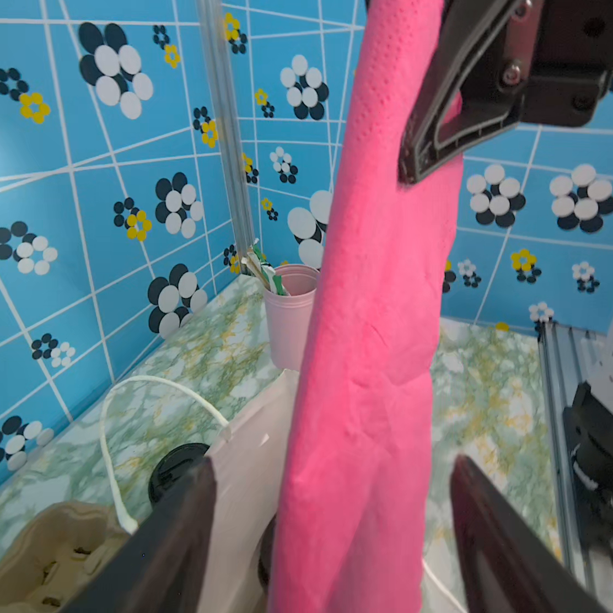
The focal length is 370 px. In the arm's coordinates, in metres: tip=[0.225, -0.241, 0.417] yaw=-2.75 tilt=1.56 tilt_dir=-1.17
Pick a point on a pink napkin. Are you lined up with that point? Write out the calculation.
Pink napkin: pixel (349, 539)
Where the gripper would land if lowered straight down: (327, 475)
Error right in the image ≈ 0.005 m
Error up in the image ≈ -0.001 m
Image right, in the arm's axes = (cos(yaw), sin(yaw)) = (cos(-2.75), sin(-2.75)) = (-0.924, -0.382)
Image up, in the arm's axes = (-sin(yaw), cos(yaw)) = (0.382, -0.924)
Move = error right × image right + error up × image up = 0.005 × (-0.924, -0.382) + (-0.001) × (0.382, -0.924) = (-0.005, -0.001) m
Goal = tip + move = (0.225, -0.241) + (-0.005, -0.001) = (0.220, -0.242) m
Distance to move = √((-0.005)² + (-0.001)²) = 0.005 m
Lined up (within 0.02 m)? 0.005 < 0.02, so yes
